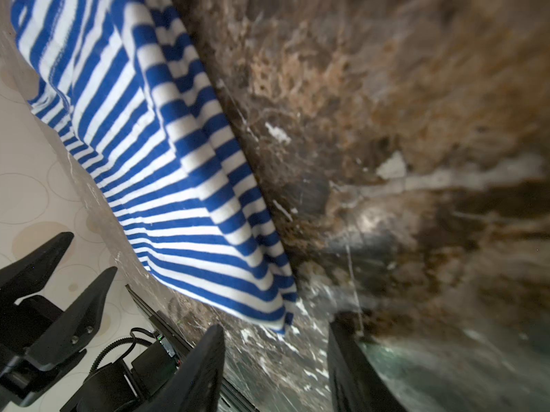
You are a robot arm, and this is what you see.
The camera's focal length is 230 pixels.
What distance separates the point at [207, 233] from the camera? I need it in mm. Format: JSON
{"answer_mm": 107}
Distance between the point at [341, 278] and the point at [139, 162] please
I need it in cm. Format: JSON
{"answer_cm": 11.3}
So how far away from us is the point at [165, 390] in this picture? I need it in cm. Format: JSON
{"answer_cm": 6.3}
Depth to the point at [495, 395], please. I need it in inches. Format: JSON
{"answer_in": 2.5}
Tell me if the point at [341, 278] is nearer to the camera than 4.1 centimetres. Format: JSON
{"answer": false}
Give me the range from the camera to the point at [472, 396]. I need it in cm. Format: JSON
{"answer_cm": 6.7}
